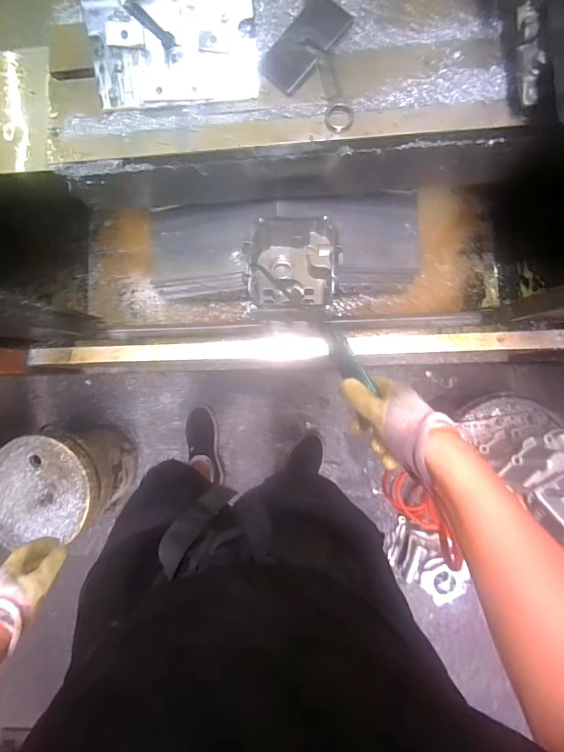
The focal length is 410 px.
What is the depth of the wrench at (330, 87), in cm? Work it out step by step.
Edges: (310, 40), (334, 134)
Real size parallel to the image plane: about 16.5 cm
Size in the image = sqrt((334 - 310)^2 + (134 - 40)^2) = 97 px
Depth = focal length * real size / size in the image = 410 * 16.5 / 97 = 69.7 cm
